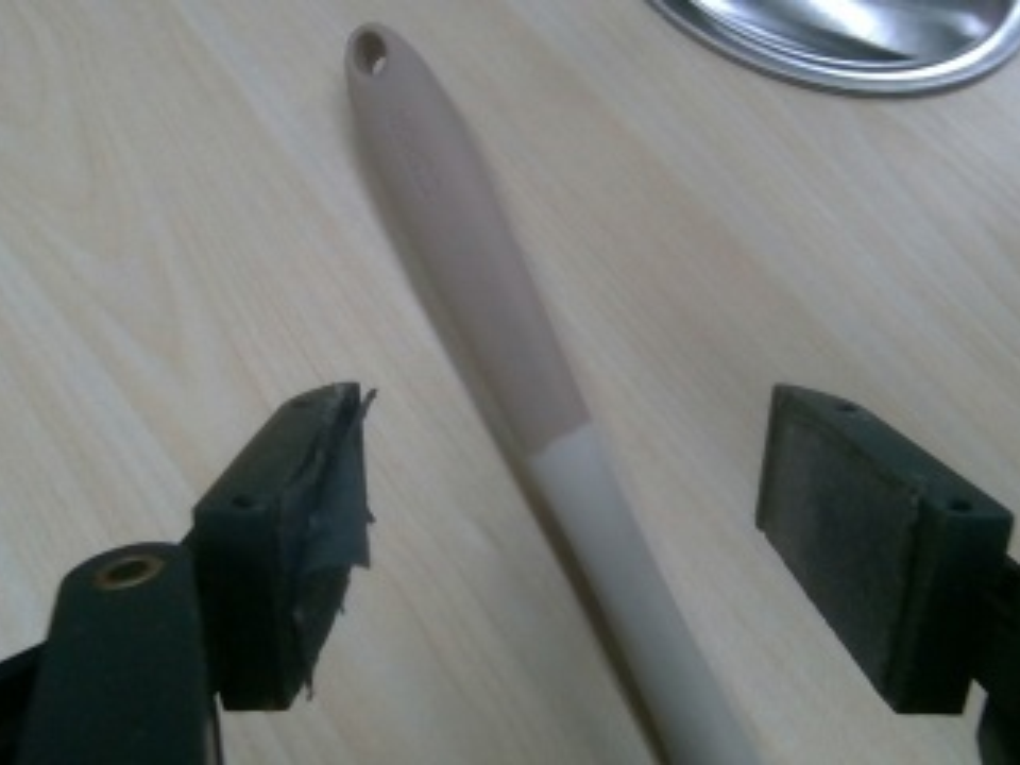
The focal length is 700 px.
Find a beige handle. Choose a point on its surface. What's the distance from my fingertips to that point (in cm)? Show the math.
Where the fingertips would meet: at (554, 422), depth ≈ 11.2 cm
Beige handle: at (422, 154), depth ≈ 16.7 cm
Ahead = object depth − fingertip depth = 16.7 − 11.2 = 5.5 cm
Right of the fingertips ≈ -2.7 cm
Down from the fingertips ≈ -6.1 cm
Total distance = √(ahead² + right² + down²) = √(5.5² + (-2.7)² + (-6.1)²) = 8.6 cm
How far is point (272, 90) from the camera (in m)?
0.178
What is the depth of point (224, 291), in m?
0.156
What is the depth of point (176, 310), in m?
0.153
